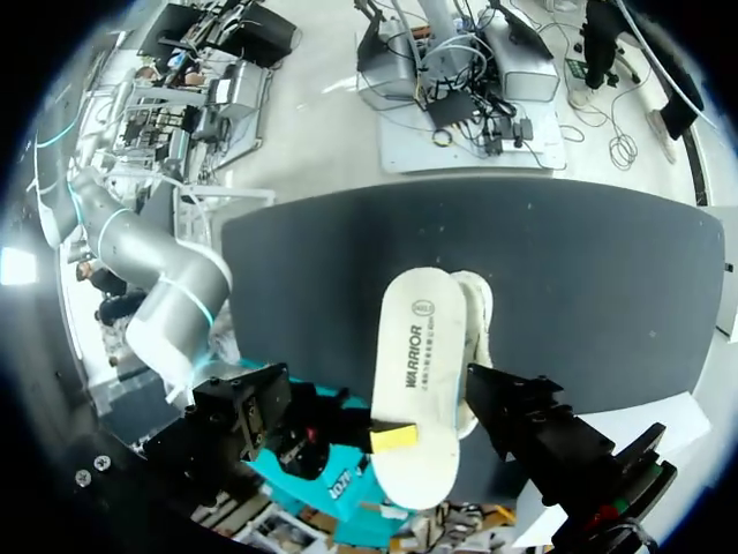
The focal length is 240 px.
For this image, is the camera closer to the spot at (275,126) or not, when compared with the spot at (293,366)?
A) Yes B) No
B)
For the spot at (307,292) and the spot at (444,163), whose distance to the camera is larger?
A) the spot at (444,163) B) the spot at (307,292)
A)
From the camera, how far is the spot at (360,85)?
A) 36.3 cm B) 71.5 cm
B)
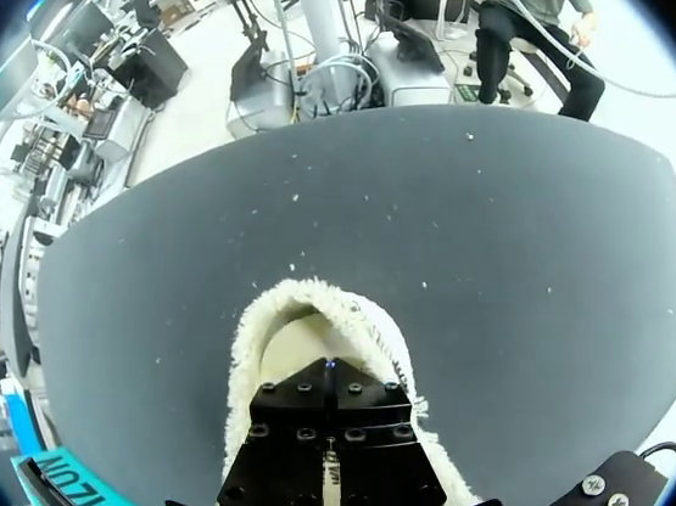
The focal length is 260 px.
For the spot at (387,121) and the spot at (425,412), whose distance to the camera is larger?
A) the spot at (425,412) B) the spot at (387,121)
B)
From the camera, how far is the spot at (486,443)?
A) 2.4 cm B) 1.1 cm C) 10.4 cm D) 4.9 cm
C)
